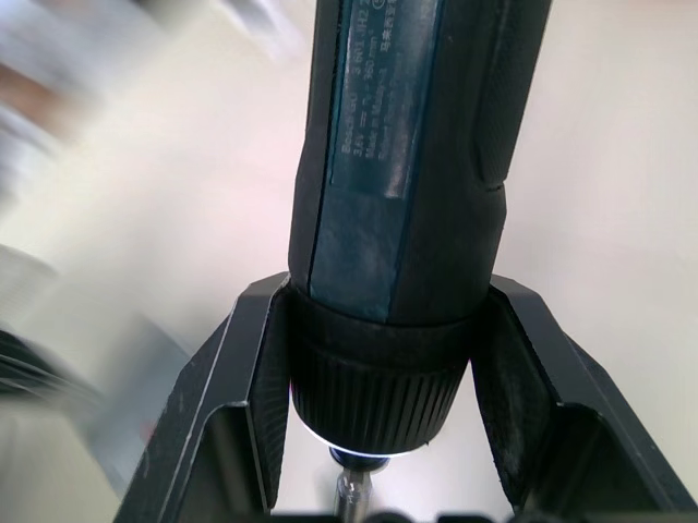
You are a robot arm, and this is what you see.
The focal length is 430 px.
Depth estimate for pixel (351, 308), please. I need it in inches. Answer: Looks like 2.8 in.
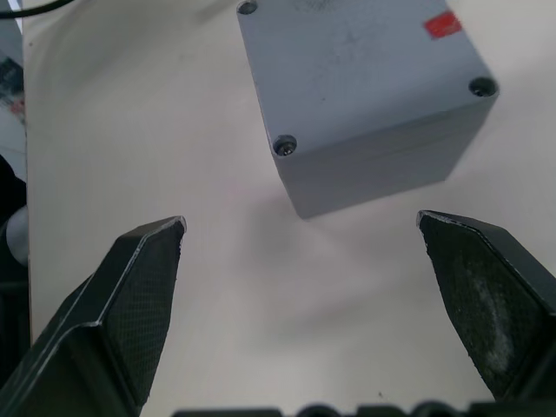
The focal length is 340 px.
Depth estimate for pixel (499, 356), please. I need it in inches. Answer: Looks like 2.7 in.
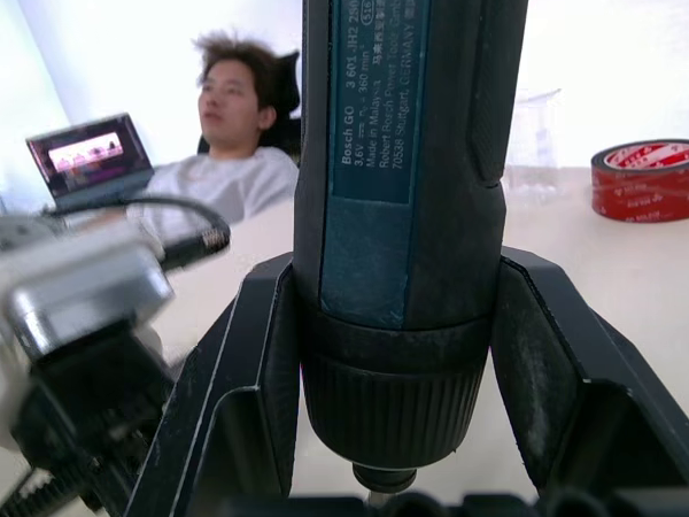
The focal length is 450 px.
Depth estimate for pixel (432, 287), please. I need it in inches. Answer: Looks like 2.9 in.
